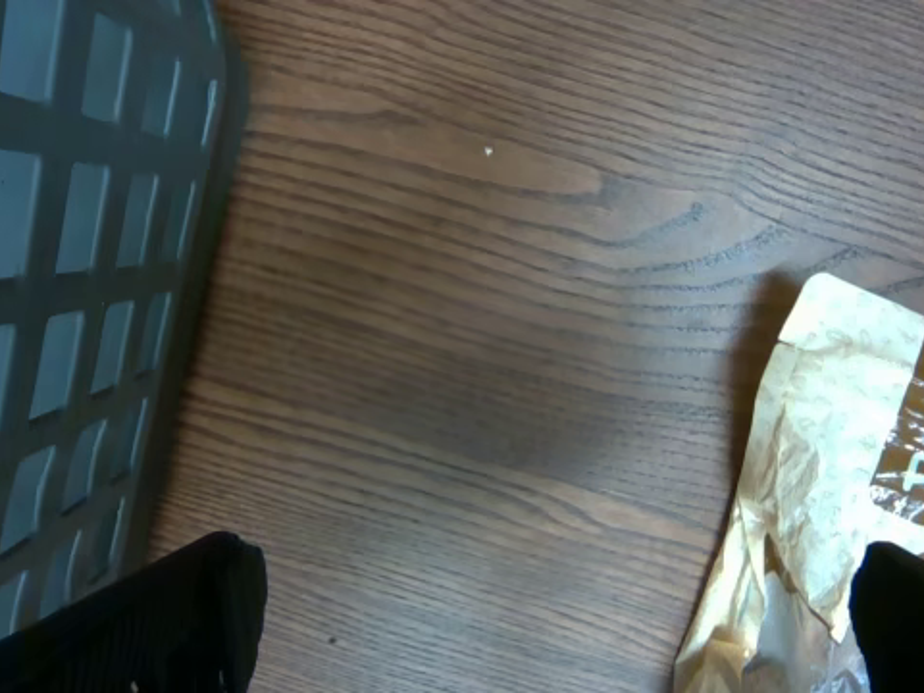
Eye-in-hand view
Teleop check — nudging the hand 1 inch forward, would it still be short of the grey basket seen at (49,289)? yes
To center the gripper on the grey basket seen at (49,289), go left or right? left
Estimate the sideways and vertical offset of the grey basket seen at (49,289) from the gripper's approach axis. 11.3 cm to the left, then 2.2 cm up
